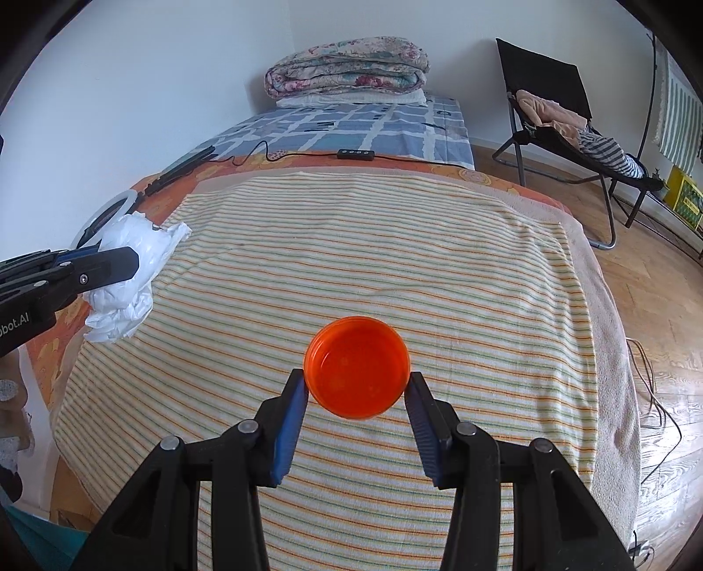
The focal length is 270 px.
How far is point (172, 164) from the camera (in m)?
0.725
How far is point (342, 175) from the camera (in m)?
0.358
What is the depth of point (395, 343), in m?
0.119
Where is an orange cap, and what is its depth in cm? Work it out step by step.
Location: (357, 359)
Edges: (313, 338), (399, 395)
Size in pixels = √((399 − 313)² + (395 − 338)²) = 103 px
True size ≈ 4.6 cm
Depth = focal length × true size ÷ size in pixels = 270 × 4.6 ÷ 103 = 12.1 cm
